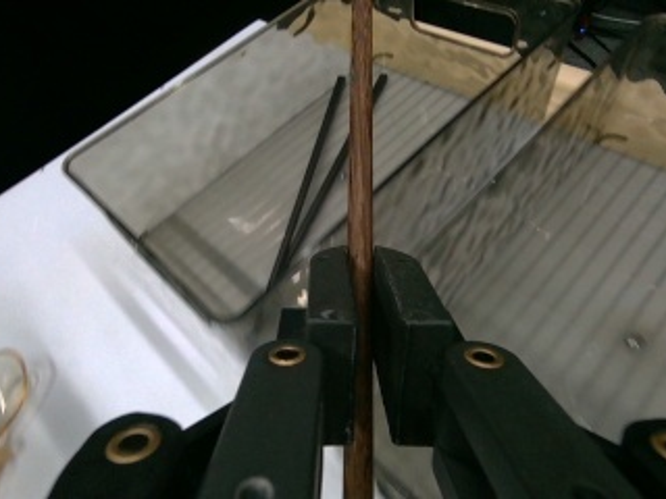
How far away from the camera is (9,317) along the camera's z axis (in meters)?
0.279

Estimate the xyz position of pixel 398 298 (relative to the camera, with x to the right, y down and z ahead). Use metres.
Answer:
(0.012, 0.009, 0.081)

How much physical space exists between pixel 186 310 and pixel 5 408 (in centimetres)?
11.0

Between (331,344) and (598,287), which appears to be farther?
(598,287)

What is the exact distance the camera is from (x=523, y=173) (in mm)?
215

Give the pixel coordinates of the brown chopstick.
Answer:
(356,136)

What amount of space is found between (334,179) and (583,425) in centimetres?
19.4

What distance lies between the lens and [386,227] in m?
0.212

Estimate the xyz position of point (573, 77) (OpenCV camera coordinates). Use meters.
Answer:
(0.167, -0.119, 0.320)

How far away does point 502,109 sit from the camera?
244 mm

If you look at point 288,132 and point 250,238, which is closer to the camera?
point 250,238

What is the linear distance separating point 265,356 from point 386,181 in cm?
13.7

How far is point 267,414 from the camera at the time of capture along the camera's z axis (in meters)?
0.057

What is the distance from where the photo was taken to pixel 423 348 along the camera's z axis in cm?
7.4

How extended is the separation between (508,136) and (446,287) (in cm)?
11.0

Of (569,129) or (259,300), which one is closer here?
(259,300)

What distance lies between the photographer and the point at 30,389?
24.6 cm

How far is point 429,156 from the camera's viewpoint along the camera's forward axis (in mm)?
210
